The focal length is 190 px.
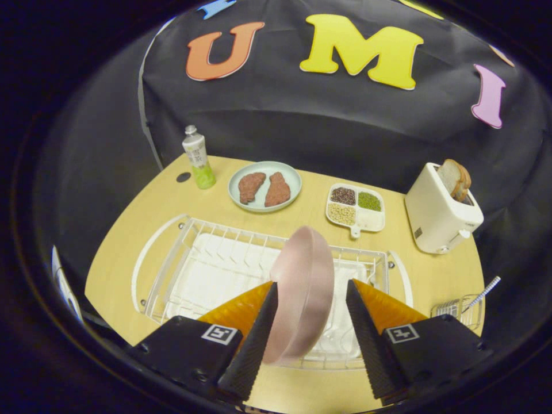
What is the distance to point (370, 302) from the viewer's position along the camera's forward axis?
94 millimetres

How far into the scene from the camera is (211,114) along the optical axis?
0.58m

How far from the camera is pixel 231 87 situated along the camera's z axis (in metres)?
0.48

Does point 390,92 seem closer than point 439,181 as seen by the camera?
No

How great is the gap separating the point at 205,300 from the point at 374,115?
2.240ft

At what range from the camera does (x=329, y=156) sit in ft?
1.92

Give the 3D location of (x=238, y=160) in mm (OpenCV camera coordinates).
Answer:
(-143, -196, 659)

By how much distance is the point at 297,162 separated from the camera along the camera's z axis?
64.2 centimetres

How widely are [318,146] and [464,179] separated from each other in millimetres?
457

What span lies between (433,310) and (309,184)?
1.726 ft

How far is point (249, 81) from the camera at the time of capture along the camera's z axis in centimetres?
45.8

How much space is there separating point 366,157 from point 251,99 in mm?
446

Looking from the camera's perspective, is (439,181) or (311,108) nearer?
(439,181)

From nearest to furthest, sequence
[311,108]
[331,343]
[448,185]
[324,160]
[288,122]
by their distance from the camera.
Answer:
1. [331,343]
2. [448,185]
3. [311,108]
4. [288,122]
5. [324,160]

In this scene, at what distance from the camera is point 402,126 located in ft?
1.36

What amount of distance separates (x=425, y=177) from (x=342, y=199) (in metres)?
0.24

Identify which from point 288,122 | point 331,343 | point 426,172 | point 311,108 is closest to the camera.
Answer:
point 331,343

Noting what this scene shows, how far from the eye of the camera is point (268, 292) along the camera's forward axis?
0.410 feet

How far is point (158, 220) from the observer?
45.9 cm

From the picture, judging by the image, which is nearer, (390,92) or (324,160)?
(390,92)

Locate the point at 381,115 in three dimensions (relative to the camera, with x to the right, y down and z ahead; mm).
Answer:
(295, -321, 421)

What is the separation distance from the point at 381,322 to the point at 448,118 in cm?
65.7

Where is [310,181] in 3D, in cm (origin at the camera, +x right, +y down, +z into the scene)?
(10.3, -8.8, 55.8)
